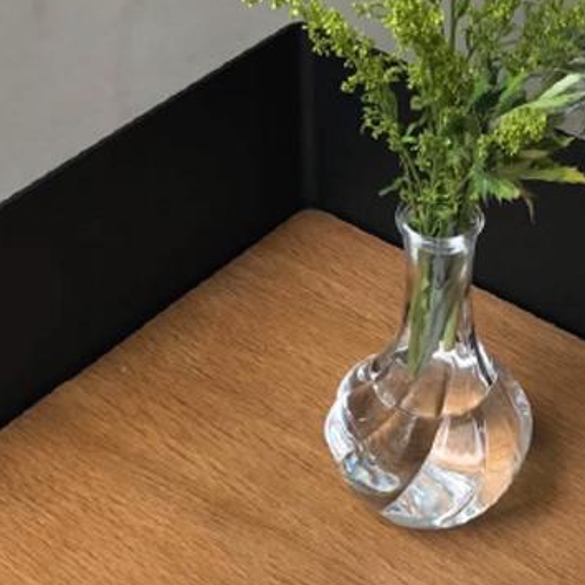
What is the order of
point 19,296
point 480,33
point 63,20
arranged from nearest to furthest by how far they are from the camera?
1. point 480,33
2. point 19,296
3. point 63,20

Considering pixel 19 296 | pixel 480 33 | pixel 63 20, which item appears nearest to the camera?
pixel 480 33

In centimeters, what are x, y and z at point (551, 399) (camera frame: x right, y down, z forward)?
(16, 6, 97)

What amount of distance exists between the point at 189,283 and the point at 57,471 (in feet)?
0.59

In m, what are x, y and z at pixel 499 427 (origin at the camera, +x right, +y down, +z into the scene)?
(0.11, 0.07, 0.88)

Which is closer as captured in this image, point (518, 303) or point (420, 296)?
point (420, 296)

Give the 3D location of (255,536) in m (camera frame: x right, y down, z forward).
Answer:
(-0.02, 0.14, 0.88)

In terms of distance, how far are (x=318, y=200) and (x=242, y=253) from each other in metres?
0.07

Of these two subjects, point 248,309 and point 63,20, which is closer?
point 248,309

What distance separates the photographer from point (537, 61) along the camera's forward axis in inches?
28.9

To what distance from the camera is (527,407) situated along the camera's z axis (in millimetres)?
911

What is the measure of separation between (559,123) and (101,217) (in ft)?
1.01

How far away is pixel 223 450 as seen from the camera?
93 cm

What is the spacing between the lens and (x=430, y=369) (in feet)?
2.81

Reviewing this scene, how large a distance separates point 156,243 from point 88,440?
5.5 inches

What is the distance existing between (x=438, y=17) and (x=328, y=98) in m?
0.34

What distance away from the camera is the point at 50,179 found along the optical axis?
925 mm

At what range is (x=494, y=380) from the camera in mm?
877

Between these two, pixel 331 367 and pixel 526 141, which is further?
pixel 331 367

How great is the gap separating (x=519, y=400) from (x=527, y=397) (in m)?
0.08

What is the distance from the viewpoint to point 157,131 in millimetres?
985

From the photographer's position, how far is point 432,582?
0.85m

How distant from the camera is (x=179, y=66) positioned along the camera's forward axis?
139 centimetres
